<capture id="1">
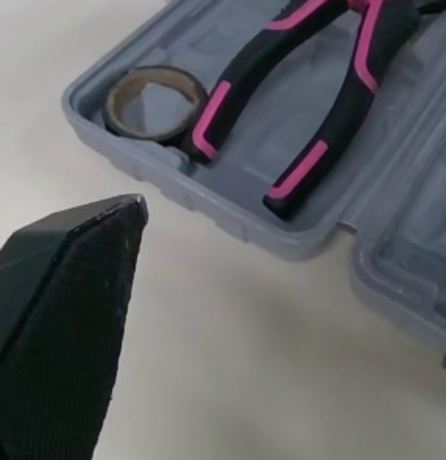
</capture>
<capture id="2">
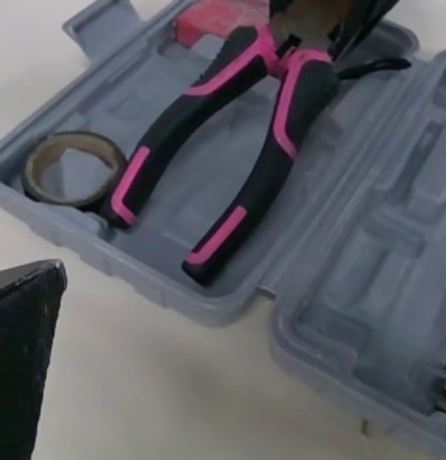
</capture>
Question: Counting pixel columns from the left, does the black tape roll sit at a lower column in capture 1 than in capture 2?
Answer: No

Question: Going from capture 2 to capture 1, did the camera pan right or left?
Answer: Left

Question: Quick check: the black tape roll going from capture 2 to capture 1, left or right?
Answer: Right

